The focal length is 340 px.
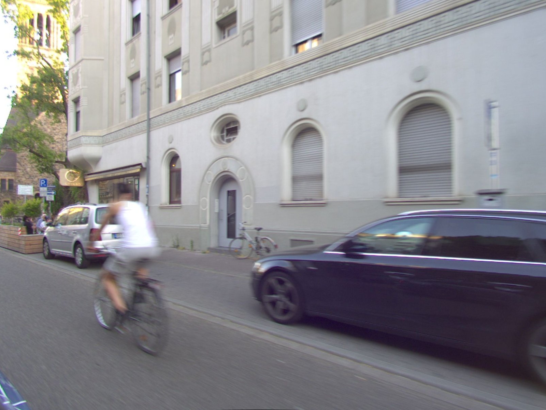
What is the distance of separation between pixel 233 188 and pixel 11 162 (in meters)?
50.3

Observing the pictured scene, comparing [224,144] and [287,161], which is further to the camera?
[224,144]

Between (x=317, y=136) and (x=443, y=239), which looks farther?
(x=317, y=136)

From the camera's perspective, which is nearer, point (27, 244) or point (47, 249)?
point (47, 249)

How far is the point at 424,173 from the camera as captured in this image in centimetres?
723

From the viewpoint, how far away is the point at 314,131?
902cm

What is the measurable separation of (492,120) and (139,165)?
1267 cm

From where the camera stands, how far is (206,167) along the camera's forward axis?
37.7 ft

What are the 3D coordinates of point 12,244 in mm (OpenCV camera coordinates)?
(-9728, 1441, 12408)

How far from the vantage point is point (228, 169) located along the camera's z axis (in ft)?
35.3

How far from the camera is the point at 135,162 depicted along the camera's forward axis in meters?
14.7

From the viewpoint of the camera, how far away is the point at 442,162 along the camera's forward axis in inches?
276

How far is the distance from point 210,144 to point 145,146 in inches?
170

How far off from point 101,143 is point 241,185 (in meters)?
10.4

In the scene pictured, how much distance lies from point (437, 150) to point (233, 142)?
584 cm

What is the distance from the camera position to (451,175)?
6883mm

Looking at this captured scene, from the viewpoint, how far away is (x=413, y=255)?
4.87 metres

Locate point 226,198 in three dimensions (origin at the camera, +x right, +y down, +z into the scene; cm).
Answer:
(-157, -22, 1129)

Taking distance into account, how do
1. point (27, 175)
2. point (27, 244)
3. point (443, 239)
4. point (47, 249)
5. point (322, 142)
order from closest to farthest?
point (443, 239)
point (322, 142)
point (47, 249)
point (27, 244)
point (27, 175)

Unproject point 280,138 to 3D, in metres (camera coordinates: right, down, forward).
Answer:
(0.21, -1.77, 9.37)

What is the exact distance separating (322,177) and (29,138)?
105ft

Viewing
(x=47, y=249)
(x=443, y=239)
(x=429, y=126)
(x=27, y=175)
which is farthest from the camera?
(x=27, y=175)

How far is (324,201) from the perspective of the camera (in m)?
8.35
